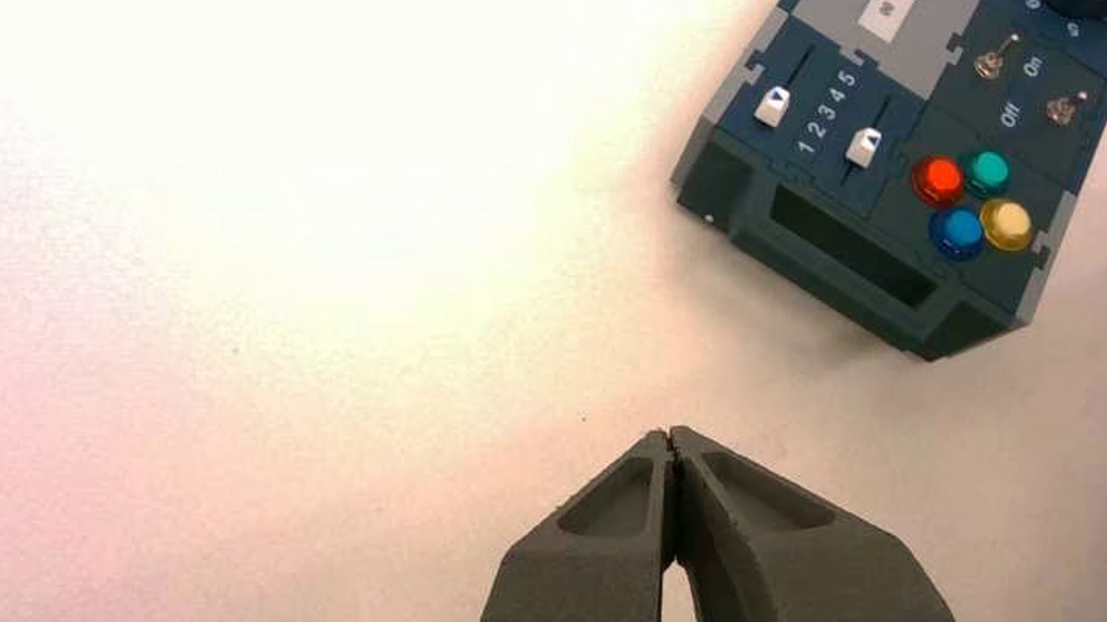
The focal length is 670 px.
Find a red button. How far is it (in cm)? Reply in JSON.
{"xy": [939, 178], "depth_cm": 37.9}
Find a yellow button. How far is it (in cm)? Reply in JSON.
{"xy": [1007, 225], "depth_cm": 37.9}
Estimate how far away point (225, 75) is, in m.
0.42
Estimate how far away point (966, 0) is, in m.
0.44
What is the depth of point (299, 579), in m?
0.35
